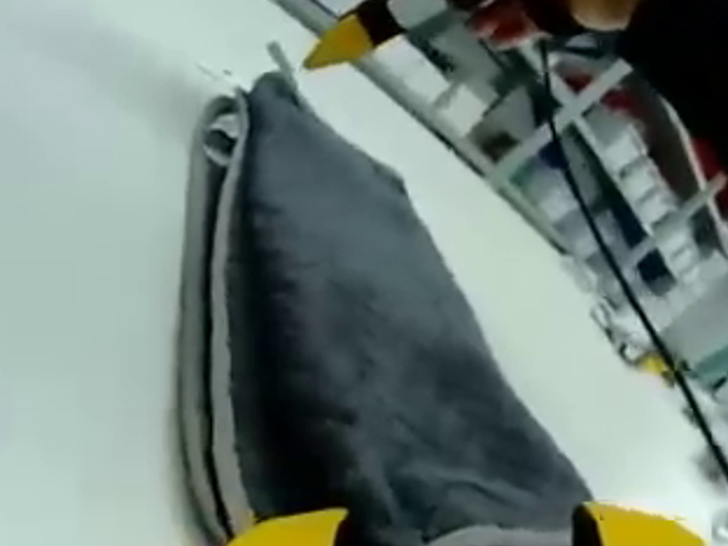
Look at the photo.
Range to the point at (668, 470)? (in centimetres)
The camera is 57.1 centimetres from the point at (668, 470).
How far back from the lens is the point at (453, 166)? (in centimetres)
Roughly 103.9 centimetres from the viewpoint.
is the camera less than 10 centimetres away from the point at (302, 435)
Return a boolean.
false
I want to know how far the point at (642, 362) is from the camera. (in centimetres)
Its depth is about 96.3 centimetres.
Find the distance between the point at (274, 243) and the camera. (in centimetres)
20.3 centimetres.
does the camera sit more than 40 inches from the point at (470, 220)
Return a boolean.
false
